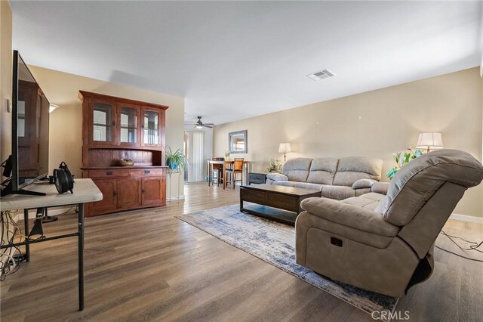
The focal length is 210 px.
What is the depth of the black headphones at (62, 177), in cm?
129.6
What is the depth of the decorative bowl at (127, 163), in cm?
389.5
